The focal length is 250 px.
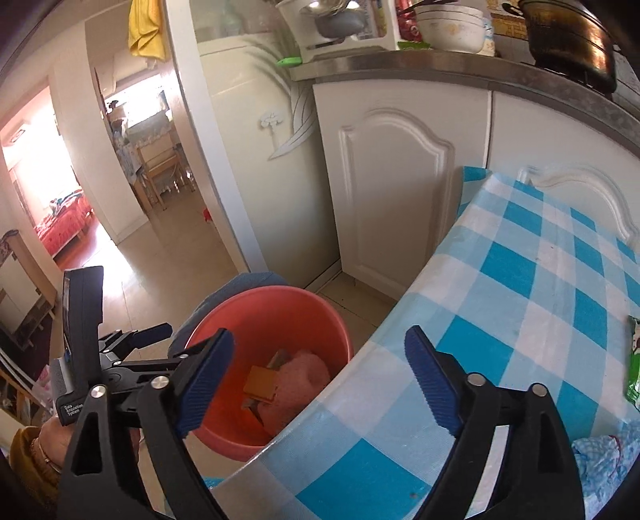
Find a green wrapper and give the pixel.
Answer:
[634, 360]

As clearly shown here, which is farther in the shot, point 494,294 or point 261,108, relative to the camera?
point 261,108

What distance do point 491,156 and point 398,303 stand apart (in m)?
0.332

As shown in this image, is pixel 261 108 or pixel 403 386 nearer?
pixel 403 386

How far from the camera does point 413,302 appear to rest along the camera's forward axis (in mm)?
181

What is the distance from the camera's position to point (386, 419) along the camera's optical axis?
123 millimetres

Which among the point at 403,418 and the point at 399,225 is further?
the point at 399,225

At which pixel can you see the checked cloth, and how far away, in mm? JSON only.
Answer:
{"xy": [500, 320], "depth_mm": 151}

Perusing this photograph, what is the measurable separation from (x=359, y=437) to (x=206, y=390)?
9.4 cm

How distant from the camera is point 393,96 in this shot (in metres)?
0.372

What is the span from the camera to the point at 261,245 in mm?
698

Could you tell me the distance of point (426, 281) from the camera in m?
0.195

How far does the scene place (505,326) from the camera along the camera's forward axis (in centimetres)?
14.7

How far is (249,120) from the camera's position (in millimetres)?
503

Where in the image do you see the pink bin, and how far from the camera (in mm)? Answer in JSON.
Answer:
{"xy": [276, 320], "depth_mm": 362}

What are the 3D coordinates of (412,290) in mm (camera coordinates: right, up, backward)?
(76, -21, -195)

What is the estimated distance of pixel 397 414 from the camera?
124mm

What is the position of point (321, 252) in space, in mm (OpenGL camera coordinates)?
(0, 47, -905)

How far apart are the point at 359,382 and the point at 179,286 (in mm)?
1312

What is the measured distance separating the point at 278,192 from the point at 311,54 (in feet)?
1.270
